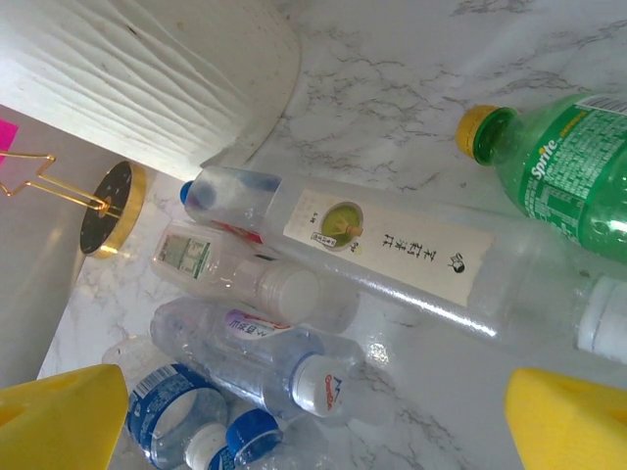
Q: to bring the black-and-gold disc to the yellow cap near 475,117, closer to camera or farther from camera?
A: Closer
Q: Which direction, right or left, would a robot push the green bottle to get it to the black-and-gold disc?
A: Left
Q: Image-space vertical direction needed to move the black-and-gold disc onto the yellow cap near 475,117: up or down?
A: Up
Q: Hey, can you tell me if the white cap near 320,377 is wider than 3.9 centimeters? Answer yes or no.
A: No
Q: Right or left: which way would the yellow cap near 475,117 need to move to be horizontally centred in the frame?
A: Left
